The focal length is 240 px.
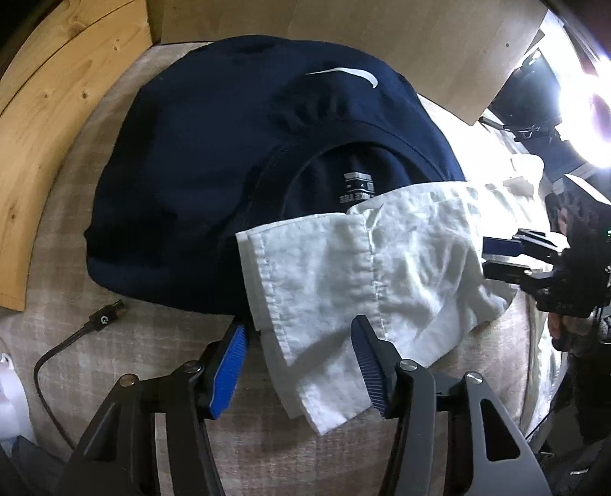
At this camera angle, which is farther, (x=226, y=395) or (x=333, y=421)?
(x=333, y=421)

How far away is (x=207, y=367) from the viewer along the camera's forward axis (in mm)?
72

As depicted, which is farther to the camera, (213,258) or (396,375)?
(213,258)

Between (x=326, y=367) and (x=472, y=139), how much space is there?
0.43m

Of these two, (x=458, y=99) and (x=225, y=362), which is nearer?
(x=225, y=362)

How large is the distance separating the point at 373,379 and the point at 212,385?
2.31 inches

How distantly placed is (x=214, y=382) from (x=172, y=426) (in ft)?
0.08

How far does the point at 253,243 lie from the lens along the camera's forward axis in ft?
0.35

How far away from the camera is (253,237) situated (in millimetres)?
106

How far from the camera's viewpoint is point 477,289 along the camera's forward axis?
0.528ft

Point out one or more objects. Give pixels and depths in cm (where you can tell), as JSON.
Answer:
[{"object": "plug", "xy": [101, 319]}, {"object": "folded navy shirt", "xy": [214, 164]}, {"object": "bright lamp", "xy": [584, 103]}, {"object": "white garment", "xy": [367, 275], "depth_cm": 12.3}]

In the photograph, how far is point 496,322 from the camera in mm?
187

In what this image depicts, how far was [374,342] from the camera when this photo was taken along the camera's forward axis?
89 millimetres

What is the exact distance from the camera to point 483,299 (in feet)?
0.53

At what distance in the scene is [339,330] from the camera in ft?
0.39

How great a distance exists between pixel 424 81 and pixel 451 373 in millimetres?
456

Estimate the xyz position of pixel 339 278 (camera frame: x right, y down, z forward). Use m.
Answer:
(0.019, 0.012, 0.120)

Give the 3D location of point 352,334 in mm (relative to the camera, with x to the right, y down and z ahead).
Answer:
(25, 40, 114)
